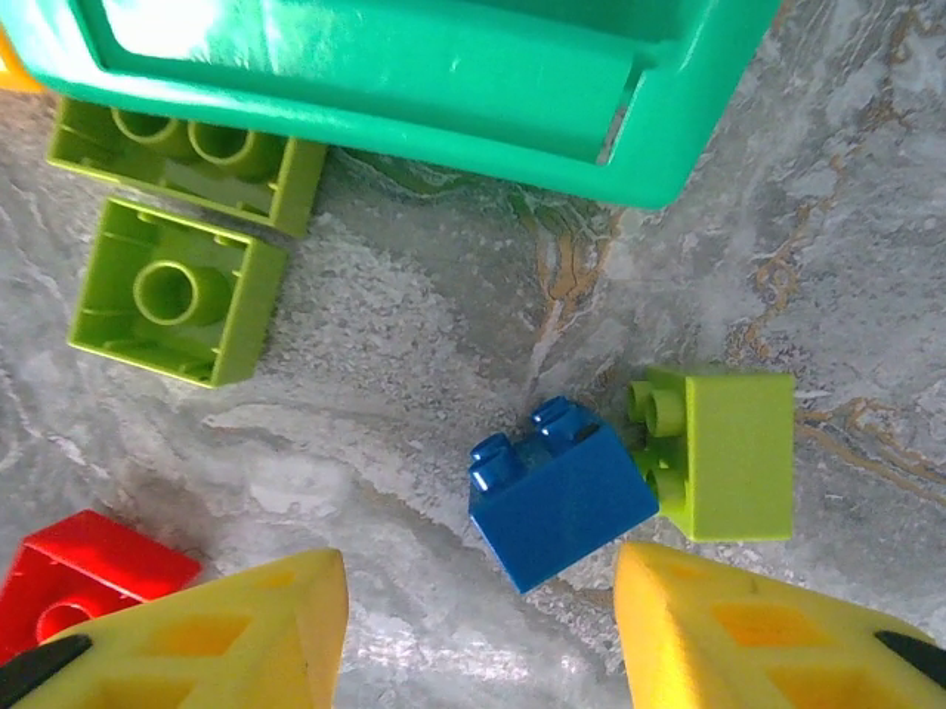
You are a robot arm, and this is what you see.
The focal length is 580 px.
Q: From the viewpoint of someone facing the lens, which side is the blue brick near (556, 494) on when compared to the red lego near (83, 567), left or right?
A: left
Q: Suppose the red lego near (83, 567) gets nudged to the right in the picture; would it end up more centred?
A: yes
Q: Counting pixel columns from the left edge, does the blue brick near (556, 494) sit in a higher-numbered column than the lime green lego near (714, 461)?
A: no
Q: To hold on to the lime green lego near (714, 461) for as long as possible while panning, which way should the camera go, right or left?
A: right
